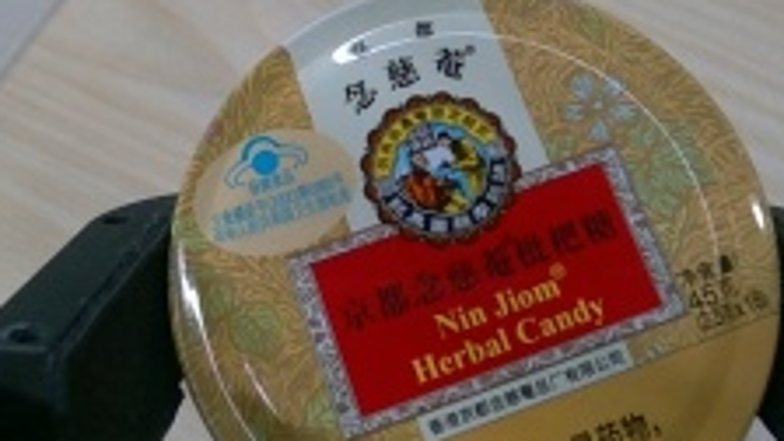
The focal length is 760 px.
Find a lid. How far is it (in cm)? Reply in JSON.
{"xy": [474, 239], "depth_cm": 8.2}
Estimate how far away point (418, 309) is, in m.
0.081
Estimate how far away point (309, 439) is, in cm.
7.8
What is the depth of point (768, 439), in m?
0.153
